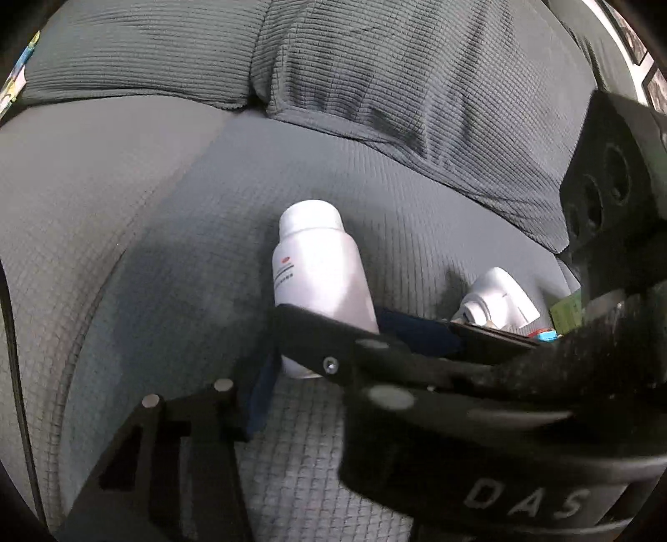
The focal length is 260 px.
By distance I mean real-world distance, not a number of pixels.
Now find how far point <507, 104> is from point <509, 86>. 2.4 cm
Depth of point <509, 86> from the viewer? 17.9 cm
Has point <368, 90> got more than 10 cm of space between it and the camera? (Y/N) Y
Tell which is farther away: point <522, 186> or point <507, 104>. point <522, 186>
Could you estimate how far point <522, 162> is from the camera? 24.9 cm
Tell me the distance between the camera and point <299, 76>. 21.7 cm
